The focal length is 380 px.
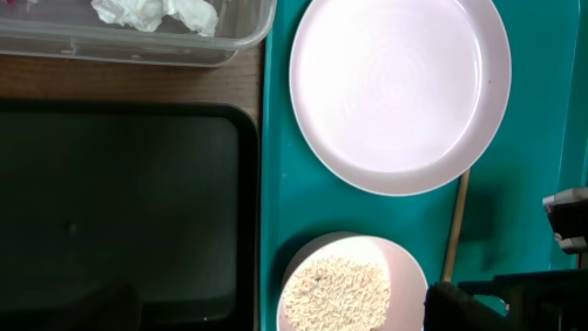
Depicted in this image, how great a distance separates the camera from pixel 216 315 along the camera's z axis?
0.31 meters

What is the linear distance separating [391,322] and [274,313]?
9.8 cm

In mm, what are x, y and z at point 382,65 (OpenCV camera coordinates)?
(71, -81, 308)

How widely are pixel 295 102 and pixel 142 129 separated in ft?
0.38

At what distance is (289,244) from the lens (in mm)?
316

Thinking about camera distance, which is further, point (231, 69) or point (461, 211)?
point (461, 211)

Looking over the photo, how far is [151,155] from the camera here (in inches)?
11.07

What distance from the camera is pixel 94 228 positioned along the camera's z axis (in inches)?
11.00

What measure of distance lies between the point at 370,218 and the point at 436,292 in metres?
0.24

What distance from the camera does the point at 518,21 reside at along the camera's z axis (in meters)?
0.33

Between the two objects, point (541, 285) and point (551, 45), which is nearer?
point (541, 285)

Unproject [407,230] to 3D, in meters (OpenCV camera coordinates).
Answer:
(0.100, 0.057, 0.338)

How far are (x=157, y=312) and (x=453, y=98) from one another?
0.987ft

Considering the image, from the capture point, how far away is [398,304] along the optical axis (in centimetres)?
31.8

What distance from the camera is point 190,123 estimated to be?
0.934ft

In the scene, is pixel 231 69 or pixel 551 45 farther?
pixel 551 45

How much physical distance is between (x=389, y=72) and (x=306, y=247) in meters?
0.16

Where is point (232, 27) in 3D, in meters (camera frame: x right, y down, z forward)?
(-0.045, -0.102, 0.278)

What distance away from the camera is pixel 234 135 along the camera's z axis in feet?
0.96

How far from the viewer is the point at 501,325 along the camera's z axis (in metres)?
0.07

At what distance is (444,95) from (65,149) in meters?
0.30

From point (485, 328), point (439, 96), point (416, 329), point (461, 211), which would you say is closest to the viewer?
point (485, 328)

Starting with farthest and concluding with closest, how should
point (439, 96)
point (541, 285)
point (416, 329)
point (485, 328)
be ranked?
point (439, 96)
point (416, 329)
point (541, 285)
point (485, 328)
